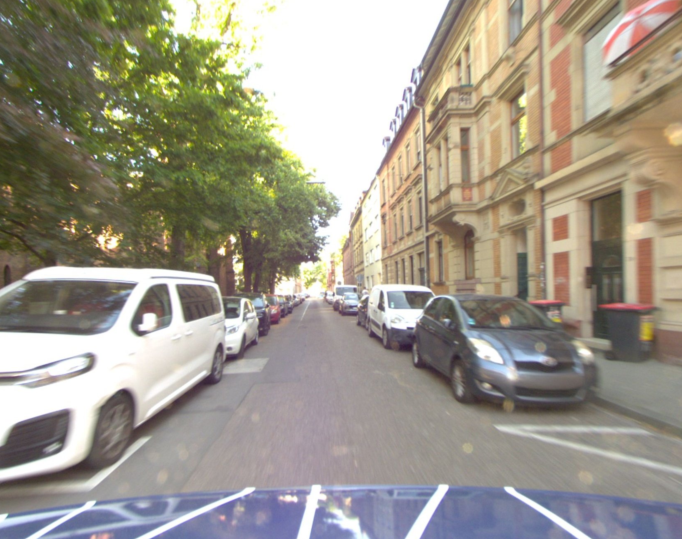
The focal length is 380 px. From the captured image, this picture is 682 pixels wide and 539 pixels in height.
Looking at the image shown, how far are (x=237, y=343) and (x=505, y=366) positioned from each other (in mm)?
6125

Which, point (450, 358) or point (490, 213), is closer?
point (450, 358)

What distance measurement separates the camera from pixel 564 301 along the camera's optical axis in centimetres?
971

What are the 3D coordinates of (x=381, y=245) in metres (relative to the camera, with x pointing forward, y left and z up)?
(34.28, -3.48, 2.00)

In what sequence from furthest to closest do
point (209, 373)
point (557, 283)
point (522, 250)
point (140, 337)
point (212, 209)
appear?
1. point (522, 250)
2. point (212, 209)
3. point (557, 283)
4. point (209, 373)
5. point (140, 337)

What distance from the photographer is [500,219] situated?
13.0 metres

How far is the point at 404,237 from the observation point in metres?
26.1

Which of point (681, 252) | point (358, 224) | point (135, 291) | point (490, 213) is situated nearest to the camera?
point (135, 291)

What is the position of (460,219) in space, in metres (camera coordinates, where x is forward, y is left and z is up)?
(14.43, -4.34, 1.78)

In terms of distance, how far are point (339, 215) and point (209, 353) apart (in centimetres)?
3395

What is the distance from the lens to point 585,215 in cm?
924

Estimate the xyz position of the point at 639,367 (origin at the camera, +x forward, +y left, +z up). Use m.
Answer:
(6.88, -5.23, -1.76)

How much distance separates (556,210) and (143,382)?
10.2 m

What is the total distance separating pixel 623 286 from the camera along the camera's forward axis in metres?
8.18

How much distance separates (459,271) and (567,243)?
6956 mm

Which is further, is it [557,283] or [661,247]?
[557,283]

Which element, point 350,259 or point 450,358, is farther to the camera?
point 350,259

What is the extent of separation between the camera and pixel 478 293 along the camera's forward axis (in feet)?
47.6

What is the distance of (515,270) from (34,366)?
12.6m

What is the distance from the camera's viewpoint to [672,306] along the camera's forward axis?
673 centimetres

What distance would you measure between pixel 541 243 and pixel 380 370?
19.8 ft

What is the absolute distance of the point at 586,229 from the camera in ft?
30.2

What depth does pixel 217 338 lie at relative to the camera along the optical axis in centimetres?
649
